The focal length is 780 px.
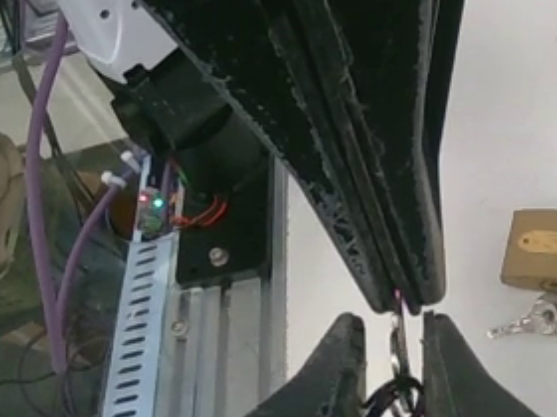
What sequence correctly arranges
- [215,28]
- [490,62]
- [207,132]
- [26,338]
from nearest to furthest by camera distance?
[215,28] → [207,132] → [490,62] → [26,338]

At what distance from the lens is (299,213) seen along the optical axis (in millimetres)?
561

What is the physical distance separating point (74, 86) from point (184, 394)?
1.569ft

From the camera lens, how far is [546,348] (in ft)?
1.399

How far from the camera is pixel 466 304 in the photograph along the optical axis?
1.524 feet

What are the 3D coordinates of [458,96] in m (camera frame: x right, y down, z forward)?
(0.135, -0.084, 0.570)

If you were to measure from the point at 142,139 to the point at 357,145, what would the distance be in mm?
420

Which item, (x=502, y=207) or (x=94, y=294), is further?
(x=94, y=294)

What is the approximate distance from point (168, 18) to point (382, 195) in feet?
0.150

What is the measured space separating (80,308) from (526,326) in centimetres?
34.1

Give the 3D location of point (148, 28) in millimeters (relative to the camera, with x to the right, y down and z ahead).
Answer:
(-73, -103, 467)

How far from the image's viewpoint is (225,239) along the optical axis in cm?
56.3

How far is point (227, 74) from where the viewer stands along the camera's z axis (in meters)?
0.116

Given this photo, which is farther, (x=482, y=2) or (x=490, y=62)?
(x=482, y=2)

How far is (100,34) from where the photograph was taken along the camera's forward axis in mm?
465

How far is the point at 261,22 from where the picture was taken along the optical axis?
0.359 feet

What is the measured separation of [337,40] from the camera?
11.1cm

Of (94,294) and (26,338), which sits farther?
(26,338)

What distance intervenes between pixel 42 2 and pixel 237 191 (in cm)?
39.7

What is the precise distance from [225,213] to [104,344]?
5.04 inches

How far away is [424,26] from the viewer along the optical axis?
109 mm

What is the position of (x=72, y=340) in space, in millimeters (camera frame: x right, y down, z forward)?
(-148, 97, 593)

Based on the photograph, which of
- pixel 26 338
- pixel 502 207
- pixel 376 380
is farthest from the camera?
pixel 26 338
